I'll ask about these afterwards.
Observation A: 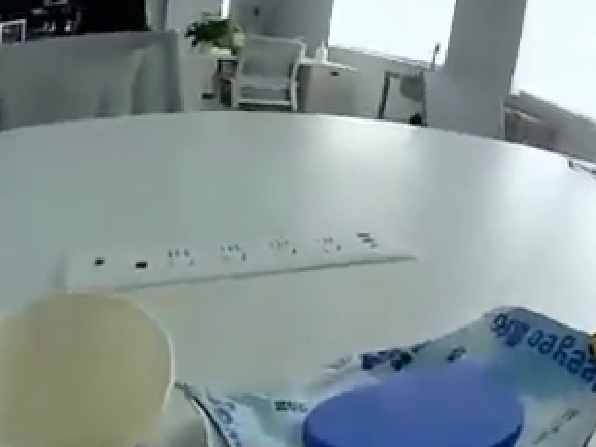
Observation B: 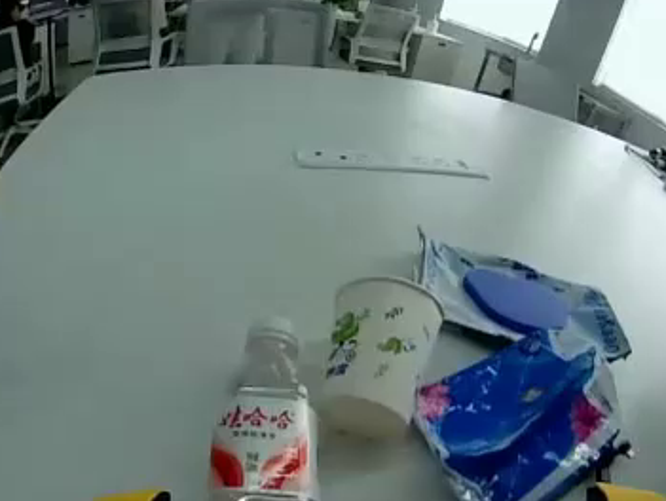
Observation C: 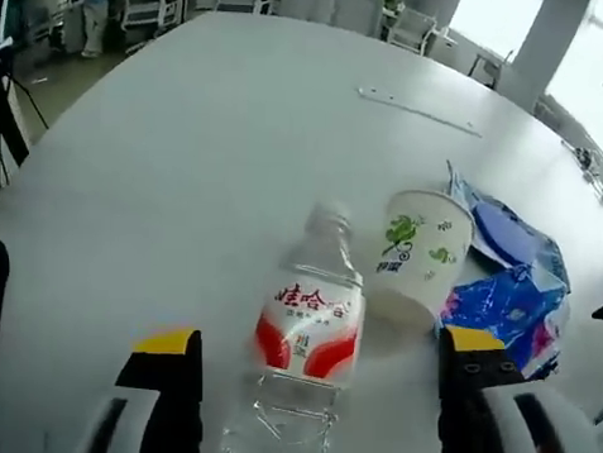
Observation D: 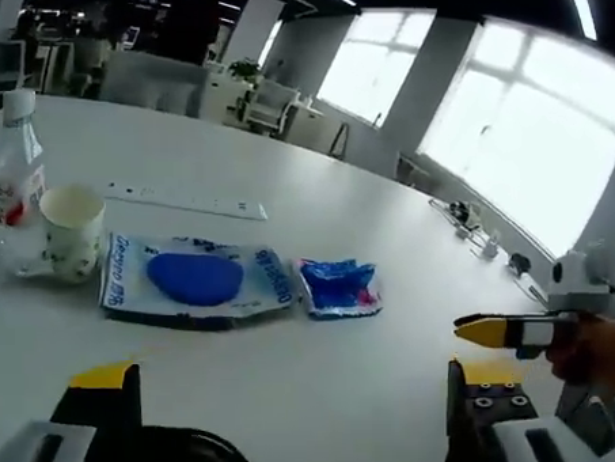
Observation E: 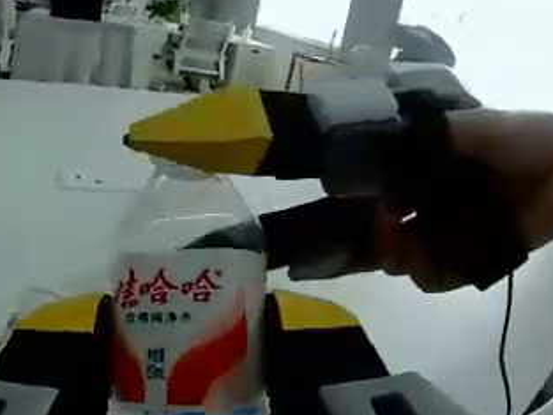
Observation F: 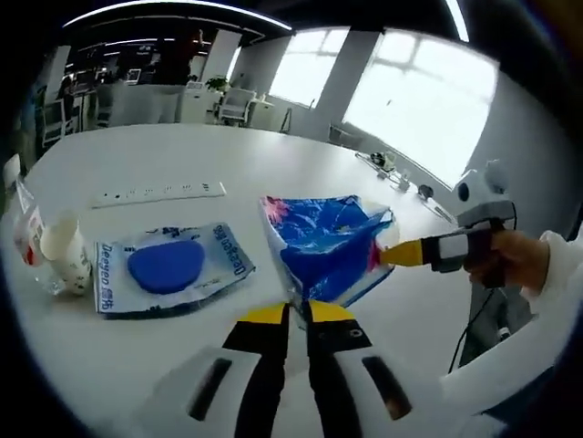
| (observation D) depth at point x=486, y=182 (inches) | 81 |
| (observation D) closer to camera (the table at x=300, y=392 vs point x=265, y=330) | table at x=300, y=392 |
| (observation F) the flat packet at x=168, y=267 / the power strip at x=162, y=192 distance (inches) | 8 |
